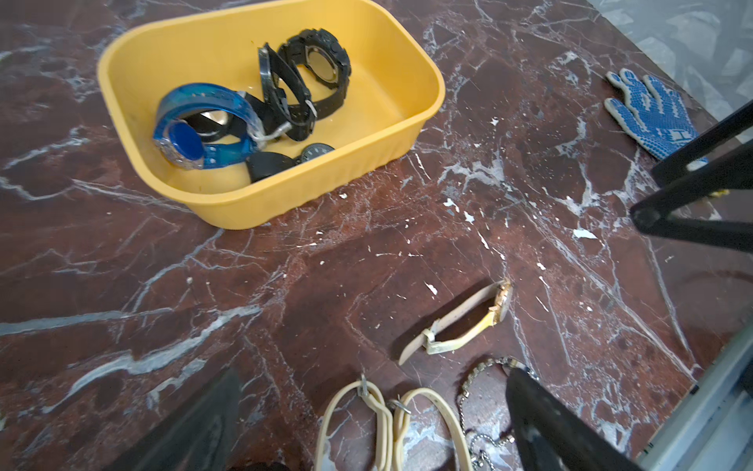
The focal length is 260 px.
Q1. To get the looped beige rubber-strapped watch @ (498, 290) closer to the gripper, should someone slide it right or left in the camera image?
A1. Left.

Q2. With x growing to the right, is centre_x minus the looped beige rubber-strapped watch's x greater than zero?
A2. No.

